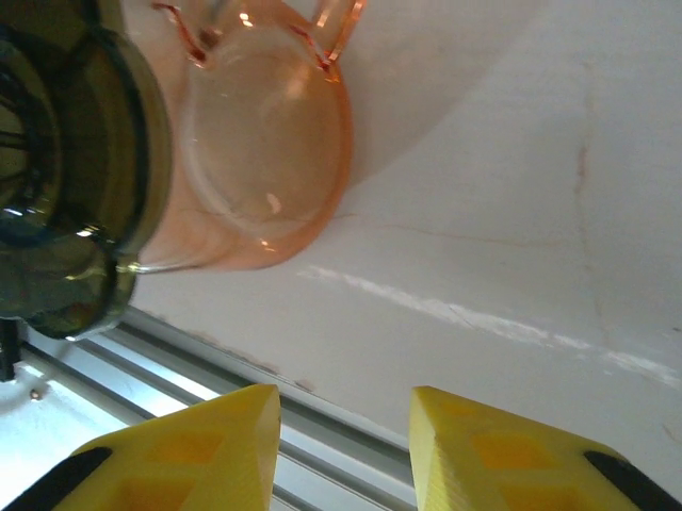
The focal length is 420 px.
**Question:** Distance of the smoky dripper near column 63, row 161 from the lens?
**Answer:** I'd say 3.3in.

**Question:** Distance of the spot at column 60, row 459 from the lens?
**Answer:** I'd say 13.0in.

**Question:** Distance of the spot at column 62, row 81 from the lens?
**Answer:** I'd say 3.2in.

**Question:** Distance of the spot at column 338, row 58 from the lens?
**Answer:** I'd say 6.0in.

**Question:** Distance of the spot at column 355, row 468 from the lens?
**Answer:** I'd say 7.5in.

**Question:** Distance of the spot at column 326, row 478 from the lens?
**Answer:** I'd say 7.9in.

